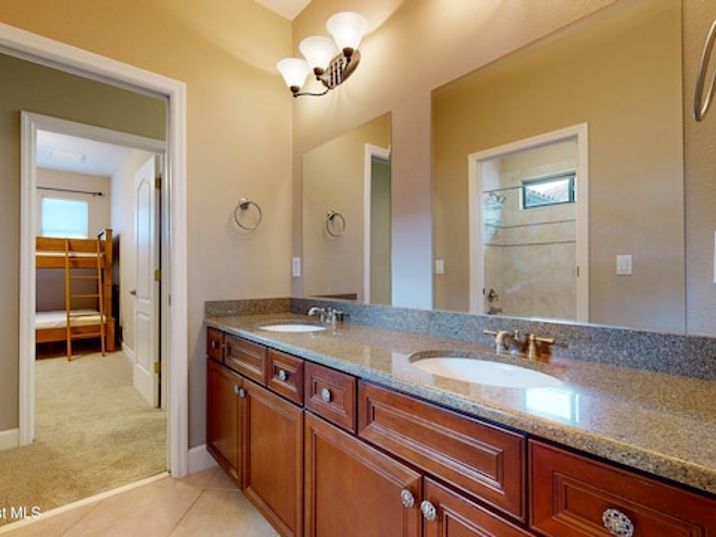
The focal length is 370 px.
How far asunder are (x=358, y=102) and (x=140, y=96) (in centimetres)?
198

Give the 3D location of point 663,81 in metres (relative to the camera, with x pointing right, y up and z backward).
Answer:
(0.85, 0.52, -1.05)

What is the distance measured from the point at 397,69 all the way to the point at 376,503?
1809mm

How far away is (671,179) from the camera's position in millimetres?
1031

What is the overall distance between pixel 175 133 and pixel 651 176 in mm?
2095

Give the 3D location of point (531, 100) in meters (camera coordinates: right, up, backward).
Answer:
(0.62, 0.60, -1.33)

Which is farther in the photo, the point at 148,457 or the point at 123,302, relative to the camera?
the point at 123,302

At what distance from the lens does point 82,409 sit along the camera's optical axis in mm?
2849

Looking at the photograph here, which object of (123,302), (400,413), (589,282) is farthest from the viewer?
(123,302)

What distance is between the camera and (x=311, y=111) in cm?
232

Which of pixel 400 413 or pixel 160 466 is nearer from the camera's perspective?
pixel 400 413

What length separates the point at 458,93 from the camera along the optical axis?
1.54m

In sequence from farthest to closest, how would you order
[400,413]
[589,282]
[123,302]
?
1. [123,302]
2. [589,282]
3. [400,413]

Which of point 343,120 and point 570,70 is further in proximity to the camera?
point 343,120

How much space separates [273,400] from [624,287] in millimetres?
1274

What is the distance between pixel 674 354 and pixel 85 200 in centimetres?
730

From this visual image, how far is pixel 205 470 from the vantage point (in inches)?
80.5

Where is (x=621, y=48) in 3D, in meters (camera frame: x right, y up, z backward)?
(0.79, 0.67, -1.13)

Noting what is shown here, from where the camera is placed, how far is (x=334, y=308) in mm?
2118

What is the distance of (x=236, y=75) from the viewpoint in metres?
2.20

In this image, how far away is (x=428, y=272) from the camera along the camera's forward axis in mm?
1633

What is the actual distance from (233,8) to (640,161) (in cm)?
231

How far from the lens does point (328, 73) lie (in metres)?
2.07
